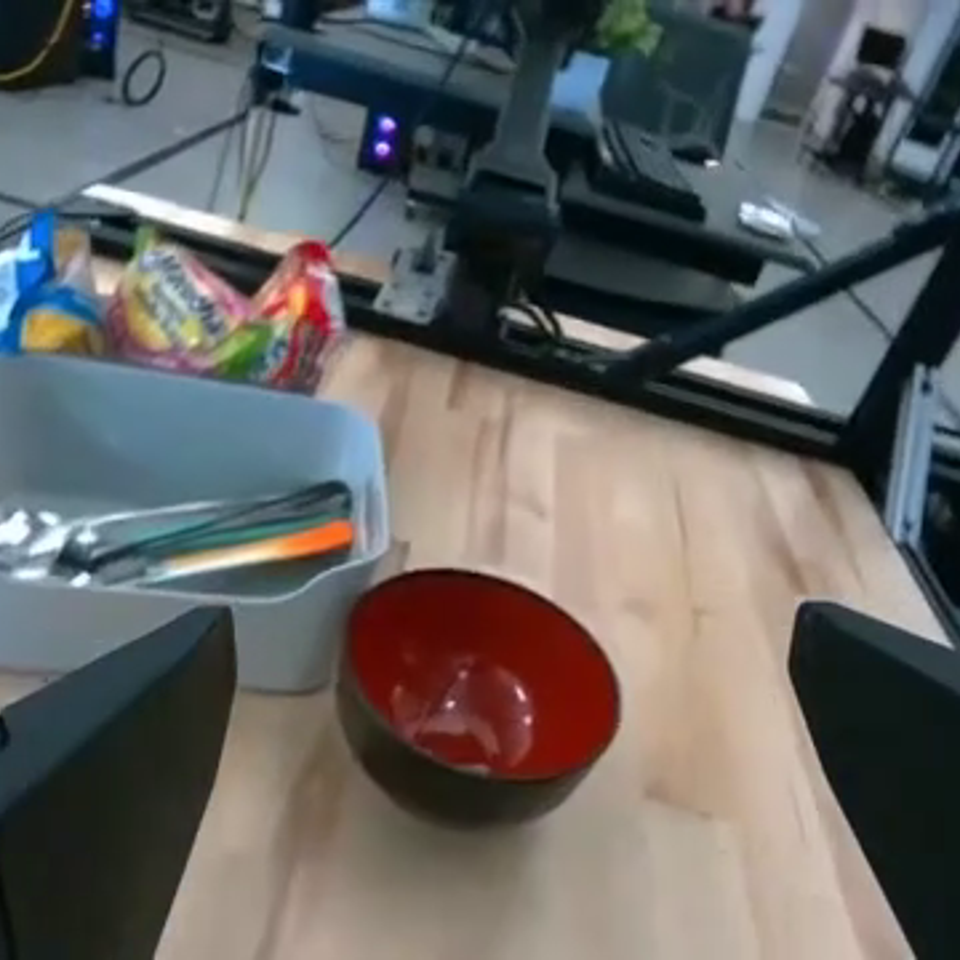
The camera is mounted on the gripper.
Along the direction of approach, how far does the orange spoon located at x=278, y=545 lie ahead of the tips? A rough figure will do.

Approximately 12 in.

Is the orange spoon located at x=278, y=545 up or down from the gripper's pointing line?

Down.

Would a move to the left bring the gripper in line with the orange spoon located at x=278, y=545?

Yes.

